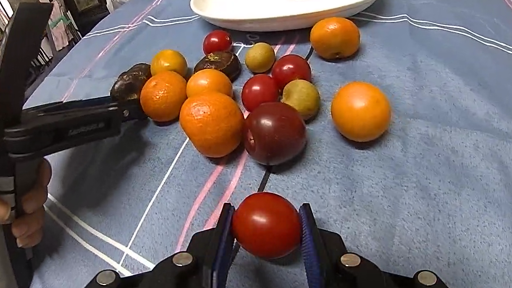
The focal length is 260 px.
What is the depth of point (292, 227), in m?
0.106
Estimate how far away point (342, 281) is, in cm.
7.1
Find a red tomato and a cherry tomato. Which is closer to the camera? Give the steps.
Red tomato: pixel (266, 222), depth ~ 10.2 cm
Cherry tomato: pixel (287, 69), depth ~ 18.4 cm
Depths: 10.2 < 18.4
Closer: red tomato
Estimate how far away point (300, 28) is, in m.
0.232
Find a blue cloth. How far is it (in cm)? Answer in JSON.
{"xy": [479, 188], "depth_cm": 11.9}
